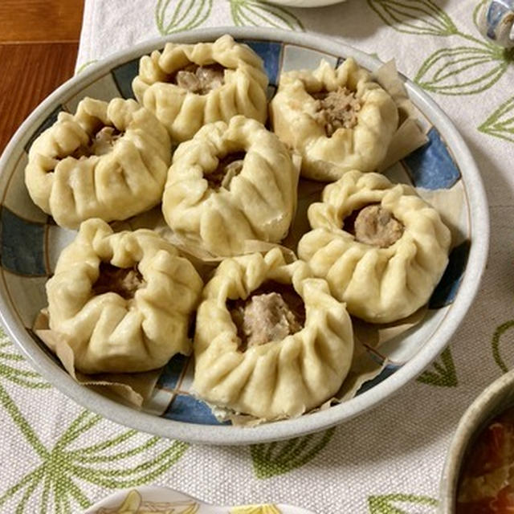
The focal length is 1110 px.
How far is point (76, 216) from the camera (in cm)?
60.3
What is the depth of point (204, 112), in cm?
62.9
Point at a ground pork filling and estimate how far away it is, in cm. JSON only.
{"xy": [267, 315], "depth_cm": 54.2}
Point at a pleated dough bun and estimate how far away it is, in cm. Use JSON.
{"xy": [276, 359], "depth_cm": 53.2}
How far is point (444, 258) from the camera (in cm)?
56.9
